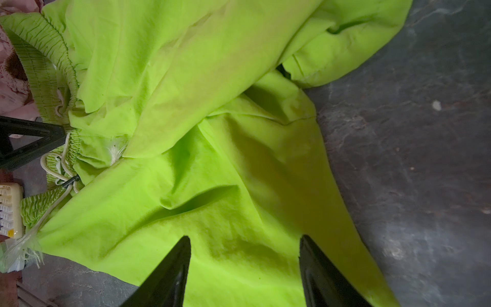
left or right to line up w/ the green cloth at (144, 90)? left
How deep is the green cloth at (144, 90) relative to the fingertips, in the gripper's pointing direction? Something like 14 centimeters.
